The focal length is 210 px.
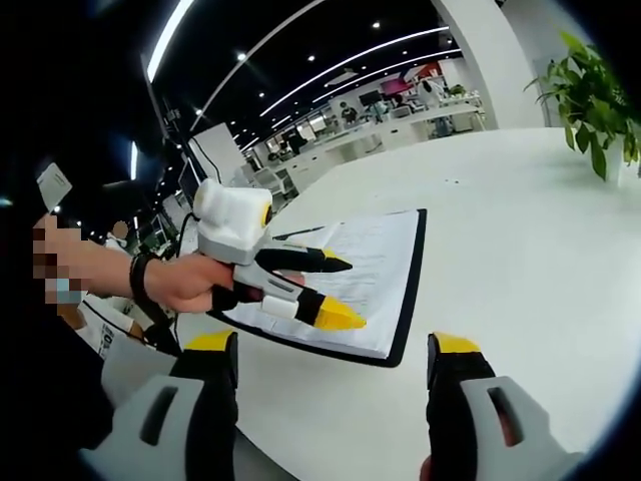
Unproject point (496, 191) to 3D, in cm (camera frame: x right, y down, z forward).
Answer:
(34.3, -10.9, 32.4)

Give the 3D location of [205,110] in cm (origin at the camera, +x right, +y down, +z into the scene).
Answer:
(-250.8, -274.2, 312.8)

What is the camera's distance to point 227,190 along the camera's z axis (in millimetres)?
173

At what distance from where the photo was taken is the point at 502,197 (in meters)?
0.30

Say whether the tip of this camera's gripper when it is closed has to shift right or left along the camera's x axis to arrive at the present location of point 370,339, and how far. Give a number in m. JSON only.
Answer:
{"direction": "right", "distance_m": 0.042}

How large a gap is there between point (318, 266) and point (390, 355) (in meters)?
0.14

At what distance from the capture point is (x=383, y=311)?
24.0 cm

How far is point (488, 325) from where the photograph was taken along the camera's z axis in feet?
0.54

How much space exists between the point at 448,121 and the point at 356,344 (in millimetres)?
4859

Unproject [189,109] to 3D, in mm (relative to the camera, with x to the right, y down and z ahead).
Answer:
(-2658, -2591, 2766)

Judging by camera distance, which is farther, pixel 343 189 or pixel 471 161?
pixel 343 189

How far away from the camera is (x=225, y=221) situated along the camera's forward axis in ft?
0.57

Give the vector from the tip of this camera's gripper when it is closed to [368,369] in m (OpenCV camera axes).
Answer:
(0.038, 0.071, 0.071)

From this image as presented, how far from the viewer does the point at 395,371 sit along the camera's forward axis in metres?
0.18

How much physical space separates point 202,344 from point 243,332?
248 mm

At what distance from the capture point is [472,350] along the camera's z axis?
100 millimetres

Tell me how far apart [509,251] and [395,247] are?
0.19 meters

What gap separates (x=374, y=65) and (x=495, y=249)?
6.72m

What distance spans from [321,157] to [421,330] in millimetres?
2749

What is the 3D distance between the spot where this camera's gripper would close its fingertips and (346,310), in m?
0.07

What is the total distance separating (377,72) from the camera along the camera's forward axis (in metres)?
4.52

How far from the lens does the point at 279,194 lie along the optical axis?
3481mm

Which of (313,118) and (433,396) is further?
(313,118)

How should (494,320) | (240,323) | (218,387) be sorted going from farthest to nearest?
(240,323) > (494,320) > (218,387)

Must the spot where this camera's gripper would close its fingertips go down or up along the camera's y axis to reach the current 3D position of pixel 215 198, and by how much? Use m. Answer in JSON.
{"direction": "up", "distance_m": 0.102}

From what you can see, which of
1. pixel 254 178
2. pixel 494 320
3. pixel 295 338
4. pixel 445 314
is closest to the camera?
pixel 494 320
